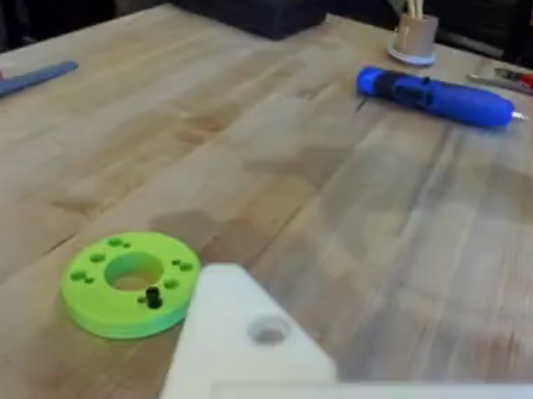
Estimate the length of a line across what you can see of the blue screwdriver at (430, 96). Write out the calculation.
True size ≈ 23.6 cm
Endpoints: (356, 80), (524, 118)
Size in pixels = √((524 − 356)² + (118 − 80)²) = 172 px
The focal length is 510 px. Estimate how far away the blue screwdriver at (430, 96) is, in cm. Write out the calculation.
Distance from the camera = focal length × true size / size in pixels = 510 × 23.6 / 172 = 70.0 cm
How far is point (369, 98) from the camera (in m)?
0.69
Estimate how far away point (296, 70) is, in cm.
72.9
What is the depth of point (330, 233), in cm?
44.5
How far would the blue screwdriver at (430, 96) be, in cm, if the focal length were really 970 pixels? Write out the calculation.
Distance from the camera = focal length × true size / size in pixels = 970 × 23.6 / 172 = 133.1 cm
